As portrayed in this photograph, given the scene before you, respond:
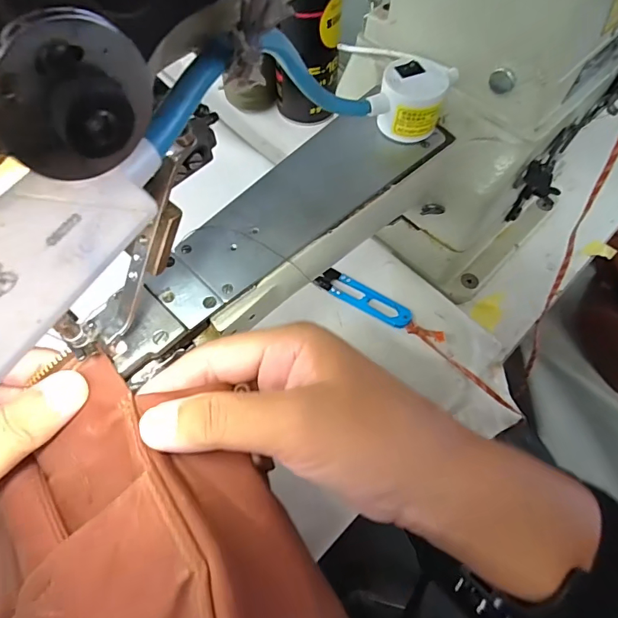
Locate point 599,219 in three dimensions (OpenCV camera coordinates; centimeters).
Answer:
(29.1, -9.0, 44.2)

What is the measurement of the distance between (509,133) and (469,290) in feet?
0.504

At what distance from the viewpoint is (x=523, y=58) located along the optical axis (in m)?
0.238

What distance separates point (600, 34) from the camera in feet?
0.803

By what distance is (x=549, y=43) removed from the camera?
0.225m

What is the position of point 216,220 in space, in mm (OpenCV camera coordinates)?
(-50, -48, 239)

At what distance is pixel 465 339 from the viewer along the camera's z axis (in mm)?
346

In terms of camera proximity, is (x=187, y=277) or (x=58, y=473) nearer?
(x=58, y=473)

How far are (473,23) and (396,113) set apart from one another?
64 millimetres

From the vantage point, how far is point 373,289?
0.367 meters

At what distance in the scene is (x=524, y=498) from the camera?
0.190m

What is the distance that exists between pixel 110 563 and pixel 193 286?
0.120m

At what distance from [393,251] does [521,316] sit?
0.412 ft

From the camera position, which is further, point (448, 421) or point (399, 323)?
point (399, 323)

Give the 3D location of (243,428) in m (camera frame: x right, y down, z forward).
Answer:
(-0.025, 0.045, 0.166)

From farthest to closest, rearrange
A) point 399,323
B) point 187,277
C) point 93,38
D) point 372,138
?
point 399,323, point 372,138, point 187,277, point 93,38

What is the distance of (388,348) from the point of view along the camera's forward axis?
34.6 centimetres

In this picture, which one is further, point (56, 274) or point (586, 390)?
point (586, 390)

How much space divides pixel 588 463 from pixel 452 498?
2.106ft

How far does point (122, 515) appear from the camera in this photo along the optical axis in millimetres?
165

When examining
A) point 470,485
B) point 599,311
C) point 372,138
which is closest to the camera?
point 470,485

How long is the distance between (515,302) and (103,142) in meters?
0.387

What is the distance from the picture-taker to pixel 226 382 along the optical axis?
0.668 ft
